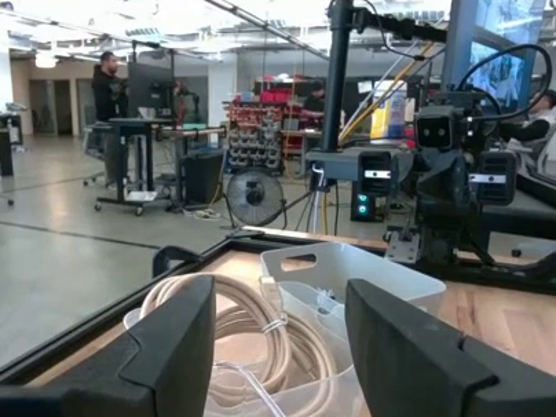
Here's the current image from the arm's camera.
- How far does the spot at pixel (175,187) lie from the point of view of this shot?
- 438 centimeters.
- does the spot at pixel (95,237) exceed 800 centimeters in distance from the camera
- Nope.
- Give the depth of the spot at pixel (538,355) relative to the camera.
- 42 centimeters.
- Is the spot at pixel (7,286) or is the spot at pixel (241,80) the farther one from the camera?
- The spot at pixel (241,80).
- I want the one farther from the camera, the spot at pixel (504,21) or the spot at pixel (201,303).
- The spot at pixel (504,21).
